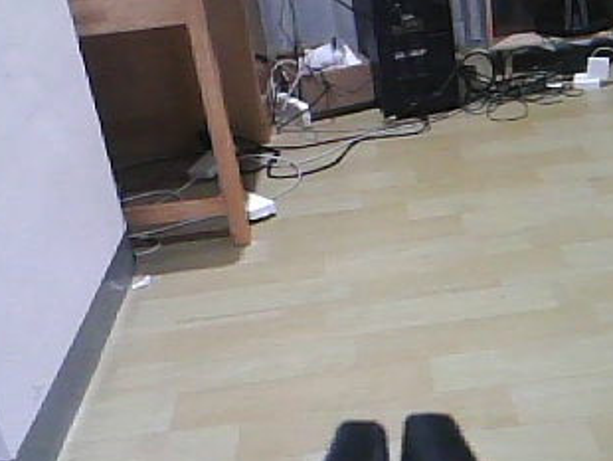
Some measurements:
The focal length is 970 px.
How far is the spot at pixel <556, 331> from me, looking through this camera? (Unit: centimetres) 185.1 centimetres
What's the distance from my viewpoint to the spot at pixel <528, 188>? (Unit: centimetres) 250.5 centimetres
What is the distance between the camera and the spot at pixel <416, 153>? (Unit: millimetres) 2863 millimetres
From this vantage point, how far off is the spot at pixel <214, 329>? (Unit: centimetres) 206.6 centimetres
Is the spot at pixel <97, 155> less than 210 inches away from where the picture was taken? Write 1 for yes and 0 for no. 1
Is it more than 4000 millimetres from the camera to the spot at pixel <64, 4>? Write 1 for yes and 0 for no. 0
